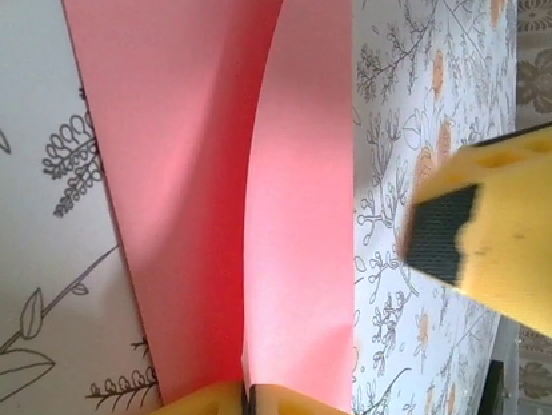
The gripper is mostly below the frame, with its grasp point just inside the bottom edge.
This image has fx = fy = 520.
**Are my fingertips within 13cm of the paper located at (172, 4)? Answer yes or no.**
Yes.

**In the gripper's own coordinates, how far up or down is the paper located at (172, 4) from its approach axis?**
6.7cm up.

